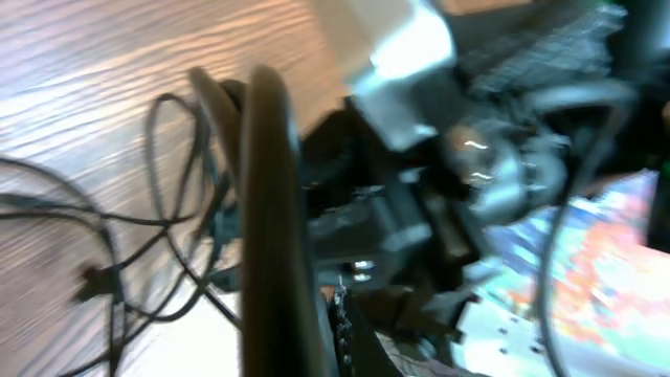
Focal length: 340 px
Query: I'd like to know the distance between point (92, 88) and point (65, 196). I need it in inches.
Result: 3.7 inches
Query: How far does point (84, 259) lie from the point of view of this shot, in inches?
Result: 11.0 inches
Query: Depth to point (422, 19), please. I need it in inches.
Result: 2.8 inches
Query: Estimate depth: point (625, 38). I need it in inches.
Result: 4.5 inches
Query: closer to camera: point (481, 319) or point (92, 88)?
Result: point (92, 88)
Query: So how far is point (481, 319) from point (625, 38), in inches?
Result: 11.4 inches
